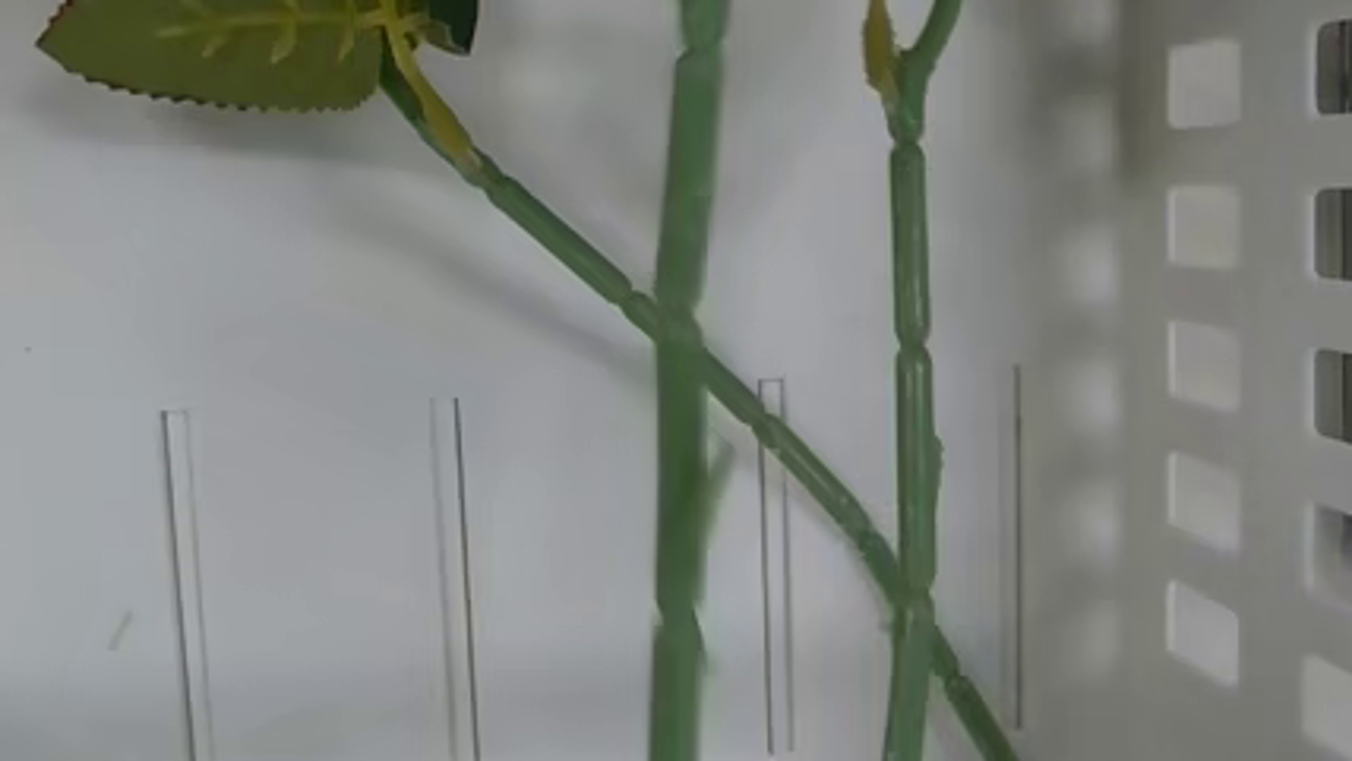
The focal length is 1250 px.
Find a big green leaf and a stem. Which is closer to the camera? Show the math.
Big green leaf: at (222, 20), depth: about 18.4 cm
Stem: at (917, 462), depth: about 24.0 cm
Compare the depths: 18.4 < 24.0
Answer: big green leaf
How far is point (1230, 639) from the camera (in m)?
0.226
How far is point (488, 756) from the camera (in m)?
0.232
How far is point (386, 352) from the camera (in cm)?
22.4
